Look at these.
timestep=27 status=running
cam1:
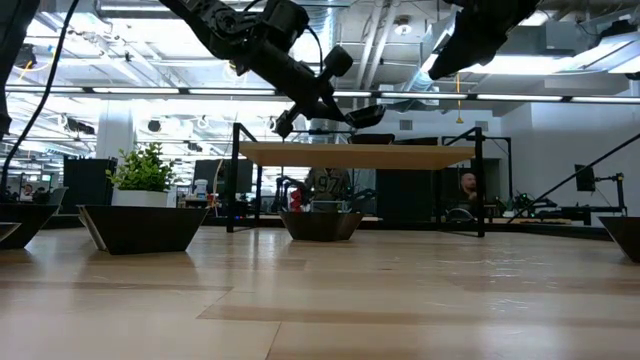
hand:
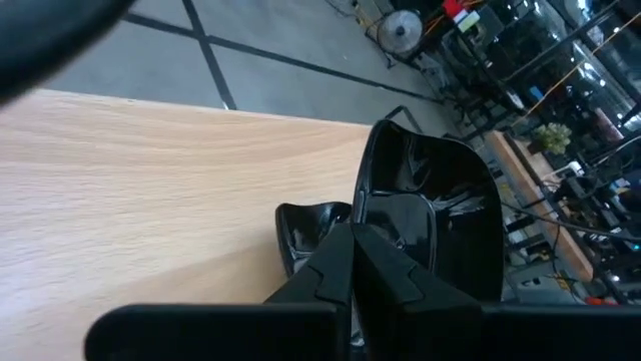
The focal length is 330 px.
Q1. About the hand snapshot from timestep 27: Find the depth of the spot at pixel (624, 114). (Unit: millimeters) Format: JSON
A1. {"estimate_mm": 2969}

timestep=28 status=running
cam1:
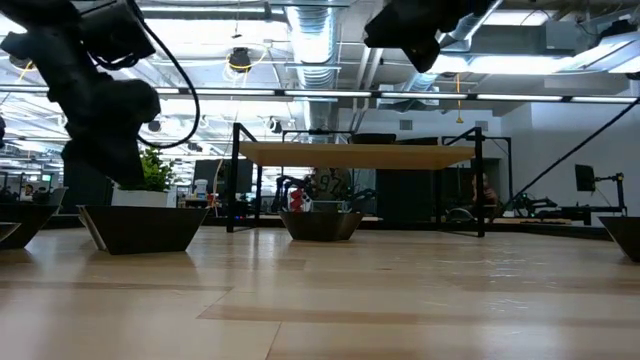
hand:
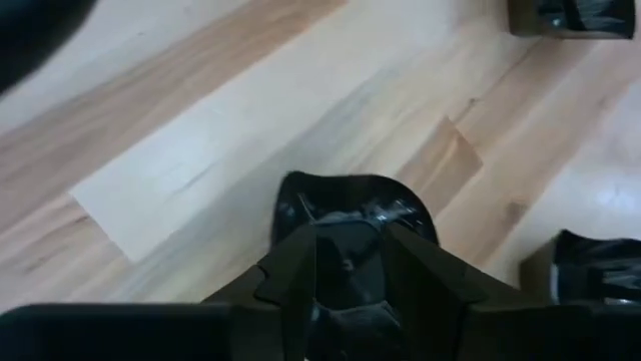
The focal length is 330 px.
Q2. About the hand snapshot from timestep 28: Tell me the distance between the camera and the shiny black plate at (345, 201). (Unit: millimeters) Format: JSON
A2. {"estimate_mm": 146}

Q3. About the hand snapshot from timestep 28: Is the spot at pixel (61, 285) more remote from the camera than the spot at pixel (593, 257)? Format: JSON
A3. {"estimate": false}

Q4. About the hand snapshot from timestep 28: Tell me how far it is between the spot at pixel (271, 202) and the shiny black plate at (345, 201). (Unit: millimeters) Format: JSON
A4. {"estimate_mm": 41}

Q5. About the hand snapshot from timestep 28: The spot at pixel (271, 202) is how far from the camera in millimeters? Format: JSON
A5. {"estimate_mm": 166}

